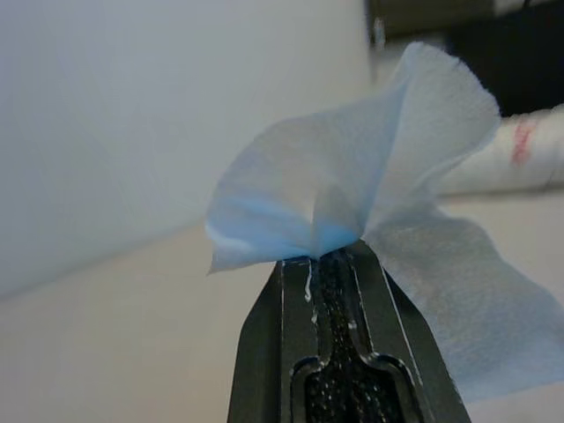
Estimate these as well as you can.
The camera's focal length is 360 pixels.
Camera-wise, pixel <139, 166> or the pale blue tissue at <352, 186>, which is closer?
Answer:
the pale blue tissue at <352, 186>
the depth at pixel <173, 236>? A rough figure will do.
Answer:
834 millimeters
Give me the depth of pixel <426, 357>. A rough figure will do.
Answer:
61 millimeters
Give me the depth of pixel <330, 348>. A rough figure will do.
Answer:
63 millimeters
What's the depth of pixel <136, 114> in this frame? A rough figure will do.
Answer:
802 millimeters
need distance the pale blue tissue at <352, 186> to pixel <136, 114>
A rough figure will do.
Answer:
822 millimeters
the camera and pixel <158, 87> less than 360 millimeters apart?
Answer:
nope
